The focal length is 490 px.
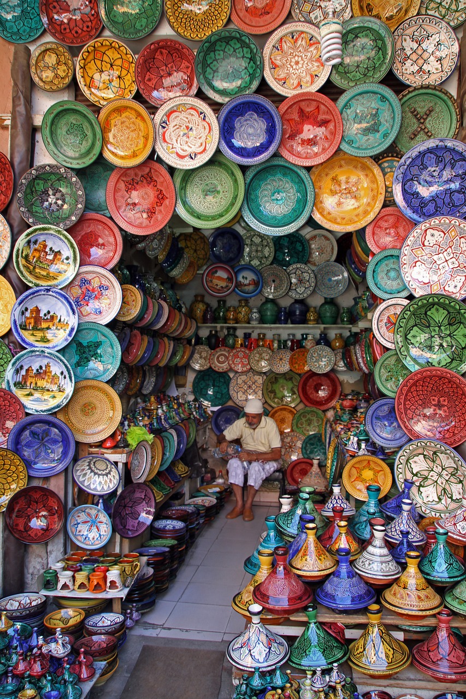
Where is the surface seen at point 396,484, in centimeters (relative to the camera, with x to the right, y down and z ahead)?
(94, 78, 282)

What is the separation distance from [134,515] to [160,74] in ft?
8.49

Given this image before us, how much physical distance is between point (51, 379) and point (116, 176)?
1243 mm

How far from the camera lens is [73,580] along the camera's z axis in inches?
98.2

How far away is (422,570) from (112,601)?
1.53m

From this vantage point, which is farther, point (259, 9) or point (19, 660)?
point (259, 9)

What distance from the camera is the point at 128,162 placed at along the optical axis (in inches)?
110

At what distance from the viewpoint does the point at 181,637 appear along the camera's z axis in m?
2.44

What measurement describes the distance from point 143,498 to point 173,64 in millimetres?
2564

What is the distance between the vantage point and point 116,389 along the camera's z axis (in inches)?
133

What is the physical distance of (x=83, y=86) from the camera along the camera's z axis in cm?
279

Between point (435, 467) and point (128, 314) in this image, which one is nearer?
point (435, 467)

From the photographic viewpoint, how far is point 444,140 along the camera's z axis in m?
2.59

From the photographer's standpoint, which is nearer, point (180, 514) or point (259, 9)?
point (259, 9)

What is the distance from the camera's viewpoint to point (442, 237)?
8.70 ft

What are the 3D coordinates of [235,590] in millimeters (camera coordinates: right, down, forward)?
(13, 1455, 2957)

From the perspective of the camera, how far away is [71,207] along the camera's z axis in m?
2.83

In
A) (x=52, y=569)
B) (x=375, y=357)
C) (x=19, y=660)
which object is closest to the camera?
(x=19, y=660)

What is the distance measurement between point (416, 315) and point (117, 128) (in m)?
1.99

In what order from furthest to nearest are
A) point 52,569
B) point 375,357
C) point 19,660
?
point 375,357 → point 52,569 → point 19,660

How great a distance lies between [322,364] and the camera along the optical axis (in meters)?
5.01

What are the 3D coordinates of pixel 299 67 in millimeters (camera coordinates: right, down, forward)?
(365, -1556, 2701)

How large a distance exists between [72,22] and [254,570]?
3.09 m
